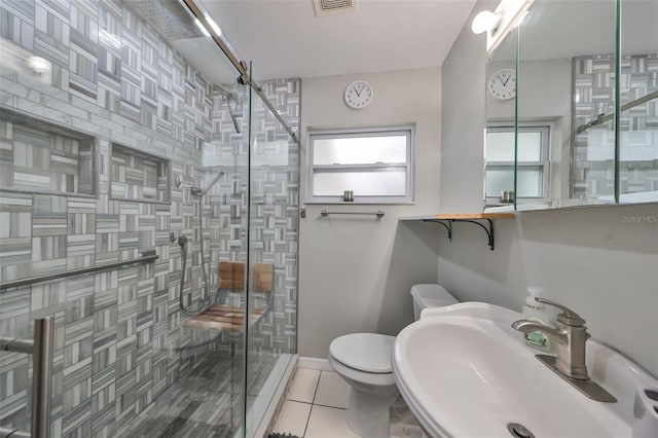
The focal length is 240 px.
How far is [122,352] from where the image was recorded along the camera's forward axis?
119cm

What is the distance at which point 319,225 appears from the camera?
6.25 feet

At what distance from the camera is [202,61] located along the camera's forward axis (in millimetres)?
1373

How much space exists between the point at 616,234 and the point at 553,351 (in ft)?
1.22

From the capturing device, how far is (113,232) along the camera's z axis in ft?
3.75

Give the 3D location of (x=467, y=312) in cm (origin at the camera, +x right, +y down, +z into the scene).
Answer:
(56, 37, 96)

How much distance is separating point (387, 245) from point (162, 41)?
73.9 inches

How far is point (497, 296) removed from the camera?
3.48ft

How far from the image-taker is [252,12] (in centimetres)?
136

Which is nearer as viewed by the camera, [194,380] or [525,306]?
[525,306]

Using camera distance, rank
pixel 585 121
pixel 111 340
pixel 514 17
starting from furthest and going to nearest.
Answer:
pixel 111 340 → pixel 514 17 → pixel 585 121

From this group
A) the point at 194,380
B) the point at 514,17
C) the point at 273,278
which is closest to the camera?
the point at 514,17

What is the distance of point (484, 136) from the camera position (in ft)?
3.92

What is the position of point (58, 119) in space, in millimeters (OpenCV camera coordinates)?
(-1052, -385, 929)

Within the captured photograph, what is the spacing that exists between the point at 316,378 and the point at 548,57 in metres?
2.13

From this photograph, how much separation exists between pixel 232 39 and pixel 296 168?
0.94 meters

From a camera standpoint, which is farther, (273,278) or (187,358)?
(273,278)

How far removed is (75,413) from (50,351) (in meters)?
1.06

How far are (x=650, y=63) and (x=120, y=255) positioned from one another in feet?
6.22

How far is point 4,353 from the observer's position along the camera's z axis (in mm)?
758

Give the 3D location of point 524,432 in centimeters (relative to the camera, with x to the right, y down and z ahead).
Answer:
(49, 54, 60)

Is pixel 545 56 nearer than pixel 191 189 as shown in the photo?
Yes

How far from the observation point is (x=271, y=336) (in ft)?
5.64
